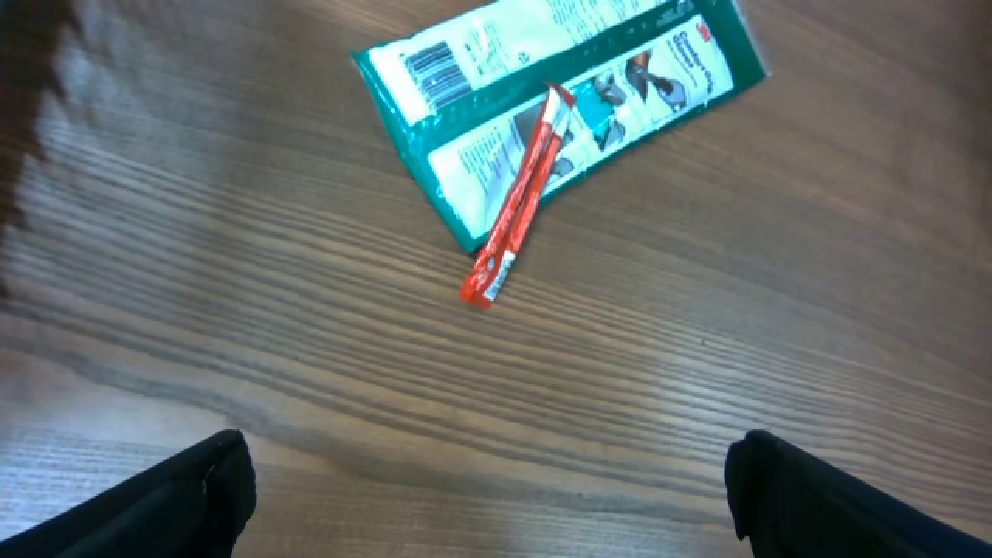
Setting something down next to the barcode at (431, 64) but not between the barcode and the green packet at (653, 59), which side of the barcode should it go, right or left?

Left.

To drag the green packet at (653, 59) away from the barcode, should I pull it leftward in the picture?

No.

